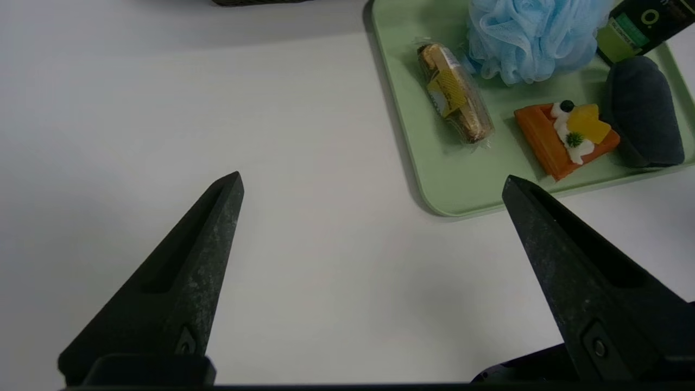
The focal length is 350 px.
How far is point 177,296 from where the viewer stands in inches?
2.89

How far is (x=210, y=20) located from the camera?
36.5cm

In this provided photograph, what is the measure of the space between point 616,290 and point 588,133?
0.329m

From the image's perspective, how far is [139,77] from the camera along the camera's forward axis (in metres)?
0.337

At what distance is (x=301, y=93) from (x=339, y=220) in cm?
13.8

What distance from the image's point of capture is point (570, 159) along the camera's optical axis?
346 mm

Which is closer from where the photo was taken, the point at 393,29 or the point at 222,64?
the point at 222,64

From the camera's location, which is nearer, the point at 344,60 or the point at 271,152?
the point at 271,152

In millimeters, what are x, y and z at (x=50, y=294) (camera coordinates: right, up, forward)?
(-241, -78, 281)

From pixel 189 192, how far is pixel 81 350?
27.5 centimetres

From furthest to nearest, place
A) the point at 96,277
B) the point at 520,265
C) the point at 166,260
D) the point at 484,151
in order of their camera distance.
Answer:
the point at 484,151
the point at 520,265
the point at 96,277
the point at 166,260

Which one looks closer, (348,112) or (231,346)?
(231,346)

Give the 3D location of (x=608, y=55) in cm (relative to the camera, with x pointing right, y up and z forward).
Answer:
(32.2, 17.5, 42.6)

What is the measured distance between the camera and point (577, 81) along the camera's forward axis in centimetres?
42.0

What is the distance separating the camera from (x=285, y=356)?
0.297 metres

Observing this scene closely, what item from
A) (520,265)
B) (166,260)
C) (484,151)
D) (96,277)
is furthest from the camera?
(484,151)

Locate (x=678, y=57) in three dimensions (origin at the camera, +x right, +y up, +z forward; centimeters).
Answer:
(43.7, 18.4, 45.8)

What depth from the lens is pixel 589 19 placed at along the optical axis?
12.58 inches

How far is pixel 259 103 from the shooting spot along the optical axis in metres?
0.350

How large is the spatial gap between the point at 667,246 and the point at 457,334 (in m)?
0.269

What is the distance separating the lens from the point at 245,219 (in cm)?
32.1

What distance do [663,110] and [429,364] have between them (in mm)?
358

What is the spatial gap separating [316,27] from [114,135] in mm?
231
